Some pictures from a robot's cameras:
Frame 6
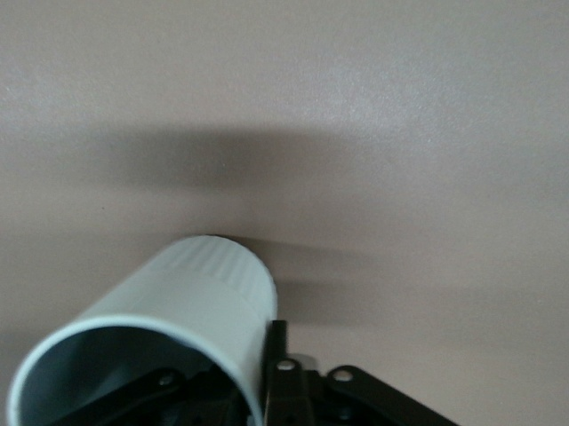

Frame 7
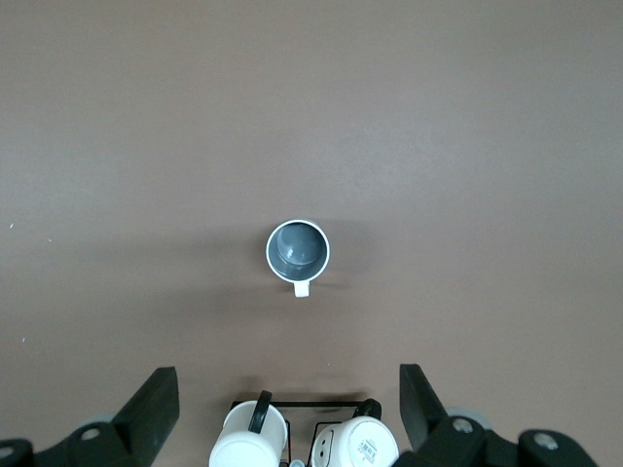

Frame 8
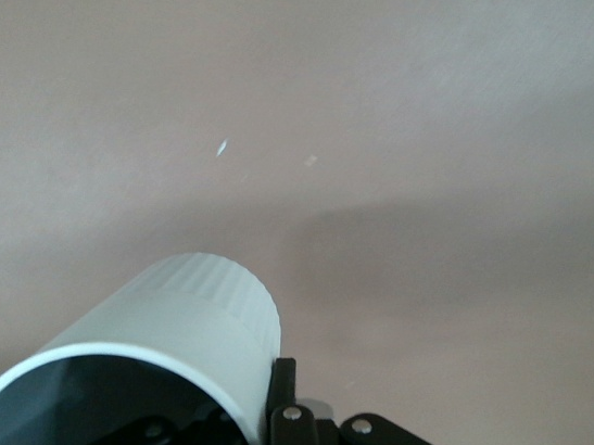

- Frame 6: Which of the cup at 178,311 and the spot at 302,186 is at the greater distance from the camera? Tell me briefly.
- the spot at 302,186
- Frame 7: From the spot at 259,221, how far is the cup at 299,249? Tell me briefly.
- Close to 0.074 meters.
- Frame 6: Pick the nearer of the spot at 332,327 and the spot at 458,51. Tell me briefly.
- Closer: the spot at 458,51
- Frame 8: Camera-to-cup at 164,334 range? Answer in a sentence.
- I'd say 0.119 meters.
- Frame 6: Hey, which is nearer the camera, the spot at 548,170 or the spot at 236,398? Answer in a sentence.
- The spot at 236,398 is the nearer one.
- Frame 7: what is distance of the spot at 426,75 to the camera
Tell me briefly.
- Roughly 0.546 meters from the viewpoint.
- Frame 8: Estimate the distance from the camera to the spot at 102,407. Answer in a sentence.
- The spot at 102,407 sits about 0.169 meters away.
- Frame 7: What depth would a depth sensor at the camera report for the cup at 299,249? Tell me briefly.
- 0.576 meters, roughly.
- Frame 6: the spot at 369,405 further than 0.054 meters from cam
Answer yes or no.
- Yes
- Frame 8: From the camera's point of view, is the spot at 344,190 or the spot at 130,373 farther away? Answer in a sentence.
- The spot at 344,190 sits farther back.
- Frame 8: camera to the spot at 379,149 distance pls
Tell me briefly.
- Roughly 0.277 meters from the viewpoint.
